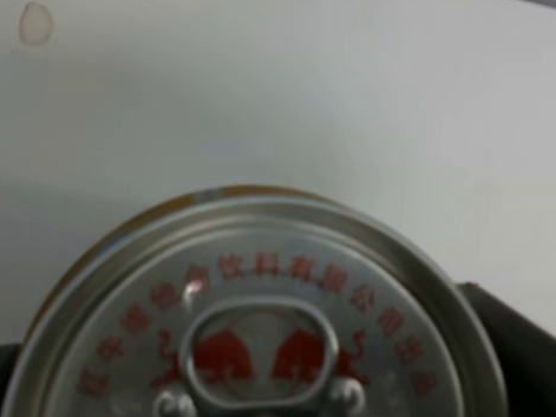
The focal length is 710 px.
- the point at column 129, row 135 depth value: 154 mm
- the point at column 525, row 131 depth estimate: 161 mm
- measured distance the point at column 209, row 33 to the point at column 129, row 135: 29 mm
